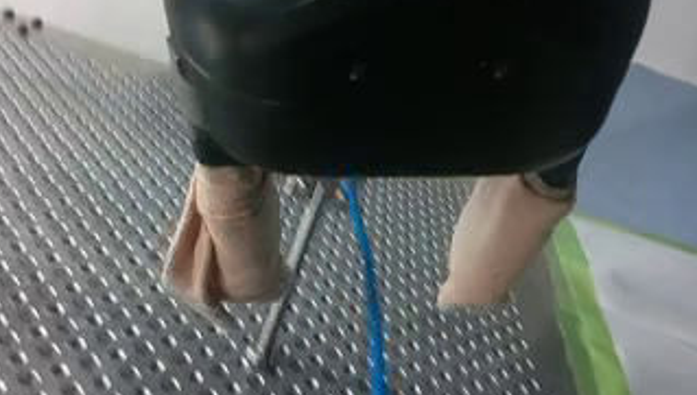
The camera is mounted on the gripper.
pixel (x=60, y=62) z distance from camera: 61.2 cm.
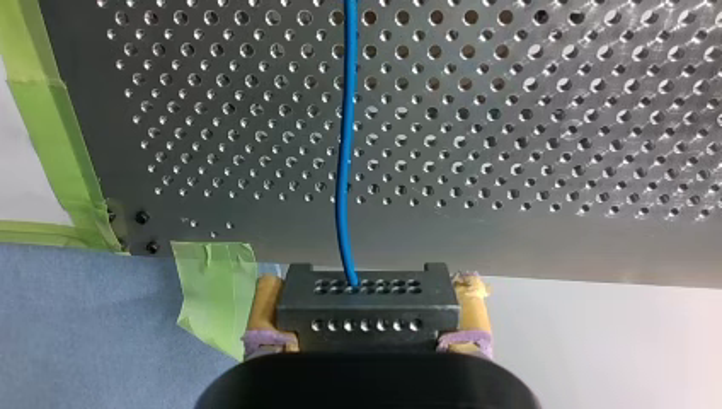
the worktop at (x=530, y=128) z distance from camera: 33.5 cm.
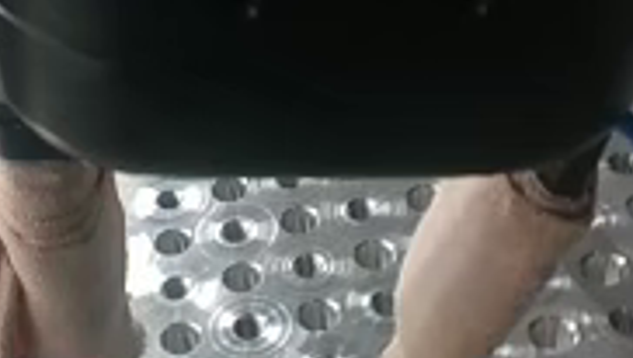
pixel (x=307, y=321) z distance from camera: 21.3 cm.
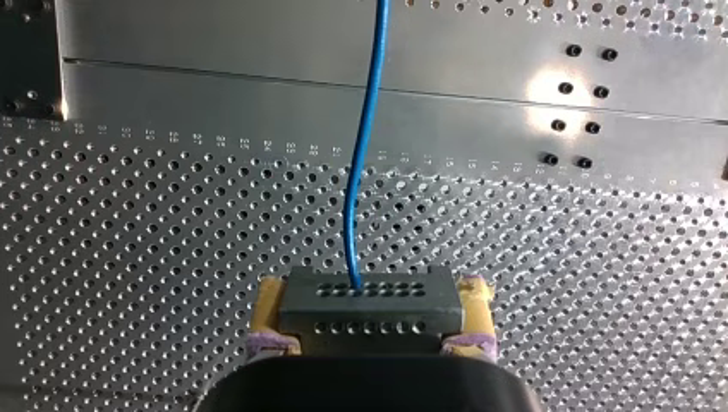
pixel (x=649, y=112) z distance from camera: 44.1 cm.
